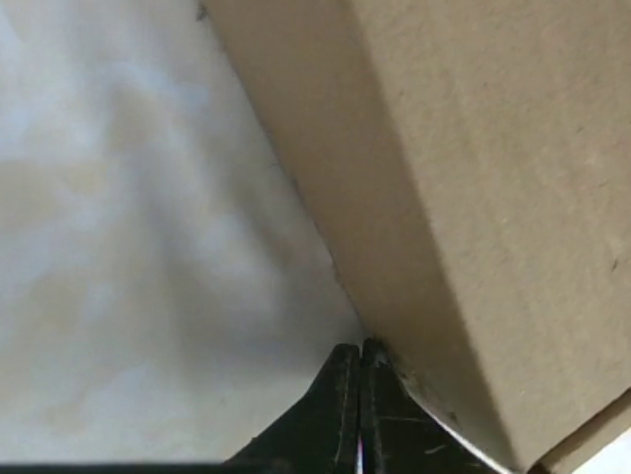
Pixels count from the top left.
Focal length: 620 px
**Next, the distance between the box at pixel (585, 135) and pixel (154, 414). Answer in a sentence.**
My estimate is 102 mm.

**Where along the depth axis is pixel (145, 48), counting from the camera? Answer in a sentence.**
It's 117 mm away.

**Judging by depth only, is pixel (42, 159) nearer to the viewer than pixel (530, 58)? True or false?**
False

